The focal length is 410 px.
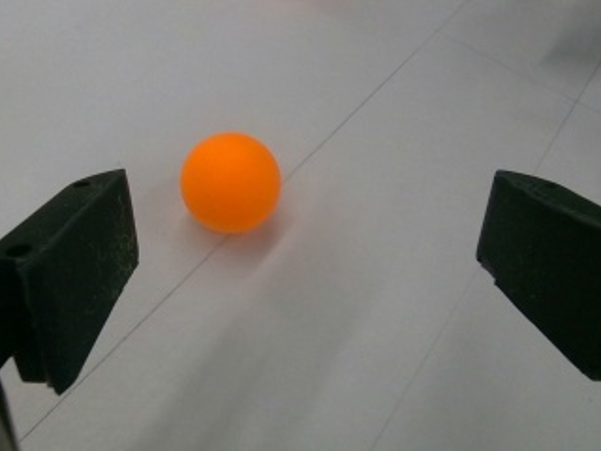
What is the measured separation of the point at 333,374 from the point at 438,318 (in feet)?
0.162

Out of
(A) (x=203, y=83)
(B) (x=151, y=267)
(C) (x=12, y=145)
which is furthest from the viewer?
(A) (x=203, y=83)

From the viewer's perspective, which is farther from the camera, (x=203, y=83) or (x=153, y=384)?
(x=203, y=83)

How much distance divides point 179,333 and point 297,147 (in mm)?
105

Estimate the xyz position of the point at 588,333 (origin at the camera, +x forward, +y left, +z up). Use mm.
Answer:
(71, -49, -18)

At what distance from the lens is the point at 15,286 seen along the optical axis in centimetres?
6.1

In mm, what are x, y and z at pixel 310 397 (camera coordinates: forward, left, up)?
(146, -3, -61)

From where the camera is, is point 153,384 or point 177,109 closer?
point 153,384

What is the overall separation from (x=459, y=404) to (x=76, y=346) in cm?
13.3

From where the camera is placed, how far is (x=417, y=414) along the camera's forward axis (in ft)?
0.483

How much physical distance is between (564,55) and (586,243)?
254 millimetres

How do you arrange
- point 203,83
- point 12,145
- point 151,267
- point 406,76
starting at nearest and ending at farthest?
point 151,267 → point 12,145 → point 203,83 → point 406,76

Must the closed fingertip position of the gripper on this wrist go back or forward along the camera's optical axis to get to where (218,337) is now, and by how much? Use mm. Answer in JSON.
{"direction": "forward", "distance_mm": 45}

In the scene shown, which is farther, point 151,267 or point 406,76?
point 406,76

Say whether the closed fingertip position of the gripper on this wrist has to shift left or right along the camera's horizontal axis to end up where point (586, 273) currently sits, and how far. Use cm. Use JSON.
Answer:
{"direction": "right", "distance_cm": 4.9}

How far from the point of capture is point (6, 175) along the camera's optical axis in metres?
0.177

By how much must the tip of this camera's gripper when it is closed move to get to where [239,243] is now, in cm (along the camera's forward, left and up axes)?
(6.6, 2.6, -1.2)

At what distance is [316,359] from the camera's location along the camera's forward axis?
0.501ft

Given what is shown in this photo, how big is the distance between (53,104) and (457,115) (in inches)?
8.41

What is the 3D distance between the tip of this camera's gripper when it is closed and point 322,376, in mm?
74

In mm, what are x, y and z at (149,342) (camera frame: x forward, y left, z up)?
(148, 56, -44)

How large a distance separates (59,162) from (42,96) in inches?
1.83

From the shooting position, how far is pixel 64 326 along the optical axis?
0.068 metres

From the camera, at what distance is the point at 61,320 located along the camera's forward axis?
2.62 inches

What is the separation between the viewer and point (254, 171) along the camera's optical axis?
0.493 ft

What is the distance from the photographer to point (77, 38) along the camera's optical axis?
22.8 cm

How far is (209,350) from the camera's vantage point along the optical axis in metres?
0.150
